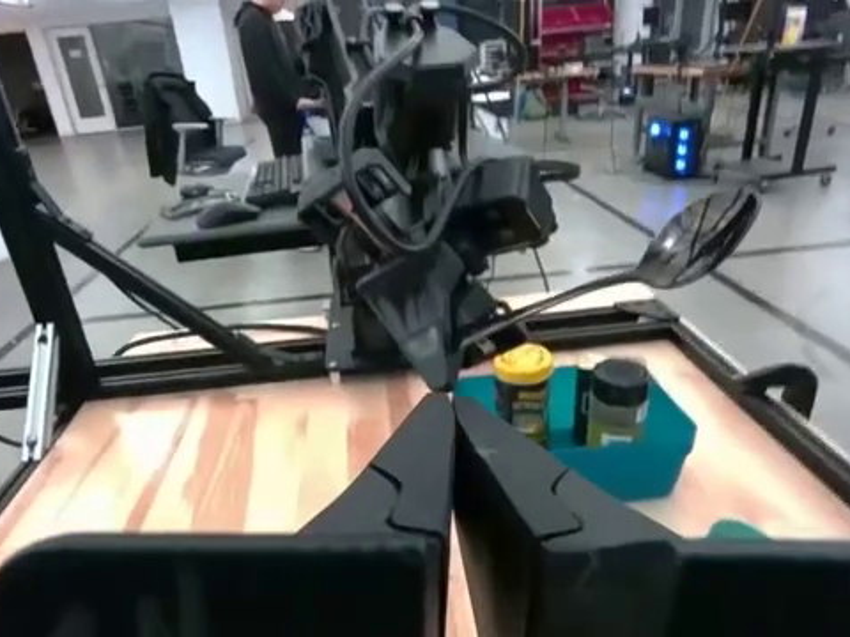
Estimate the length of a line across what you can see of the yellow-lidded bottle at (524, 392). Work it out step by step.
True span: about 4.3 cm
Edges: (497, 389), (548, 395)
Span in the image = sqrt((548 - 497)^2 + (395 - 389)^2) = 51 px
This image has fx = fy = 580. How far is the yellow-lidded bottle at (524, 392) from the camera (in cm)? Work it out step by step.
Depth = focal length * true span / span in the image = 580 * 4.3 / 51 = 48.9 cm
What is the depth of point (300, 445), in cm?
58.3
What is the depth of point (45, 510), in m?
0.52
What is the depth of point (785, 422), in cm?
53.2
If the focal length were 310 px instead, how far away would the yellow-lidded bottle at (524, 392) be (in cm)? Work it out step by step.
Depth = focal length * true span / span in the image = 310 * 4.3 / 51 = 26.1 cm
